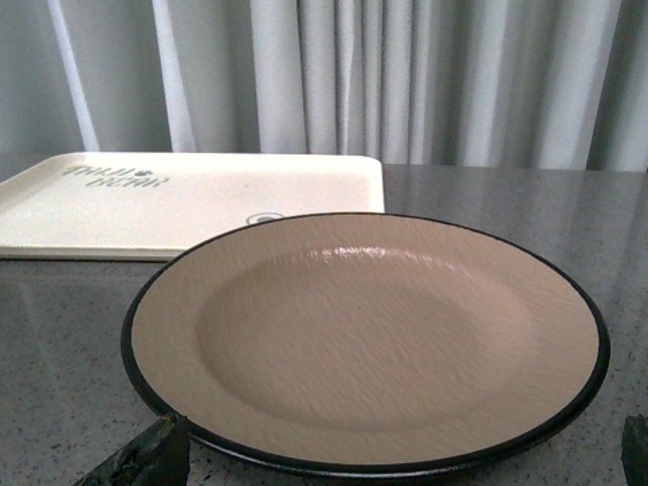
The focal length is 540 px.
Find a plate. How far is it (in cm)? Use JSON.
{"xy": [372, 345], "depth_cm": 28.6}
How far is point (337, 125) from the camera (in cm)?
64.3
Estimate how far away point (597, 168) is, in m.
0.667
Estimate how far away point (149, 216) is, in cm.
49.4
